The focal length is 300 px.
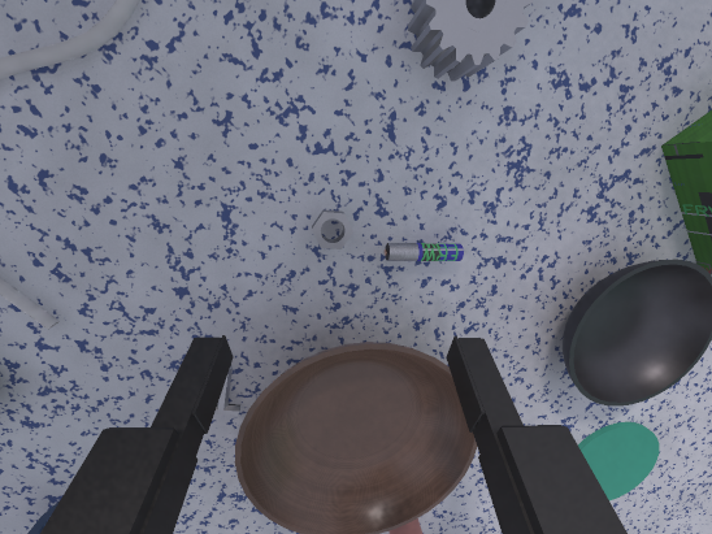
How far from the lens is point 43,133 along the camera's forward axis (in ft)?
0.435

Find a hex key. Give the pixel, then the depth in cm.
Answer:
(224, 402), 18.1 cm

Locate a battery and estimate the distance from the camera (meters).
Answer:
(424, 252), 0.167 meters

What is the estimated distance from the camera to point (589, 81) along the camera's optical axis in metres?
0.163

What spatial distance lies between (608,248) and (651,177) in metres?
0.048

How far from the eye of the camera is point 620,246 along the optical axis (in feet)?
0.647

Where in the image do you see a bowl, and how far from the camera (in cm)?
(354, 442), 20.8 cm

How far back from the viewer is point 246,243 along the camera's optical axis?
0.161 metres

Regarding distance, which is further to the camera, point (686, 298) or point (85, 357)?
point (686, 298)

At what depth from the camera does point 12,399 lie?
16.7 cm

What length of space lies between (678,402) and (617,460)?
0.069 m

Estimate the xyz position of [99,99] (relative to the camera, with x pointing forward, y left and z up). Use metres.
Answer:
(0.132, 0.118, 0.077)

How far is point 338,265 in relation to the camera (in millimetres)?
172

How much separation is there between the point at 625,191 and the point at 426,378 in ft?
0.553

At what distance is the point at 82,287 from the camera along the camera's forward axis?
0.155 metres

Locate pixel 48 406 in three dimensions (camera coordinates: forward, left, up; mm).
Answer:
(171, 183, -82)

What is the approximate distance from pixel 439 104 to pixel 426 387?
0.168 m

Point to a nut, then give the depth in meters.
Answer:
[331,242], 0.159 meters

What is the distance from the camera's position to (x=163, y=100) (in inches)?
5.36

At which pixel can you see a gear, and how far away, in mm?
[452,20], 124 mm
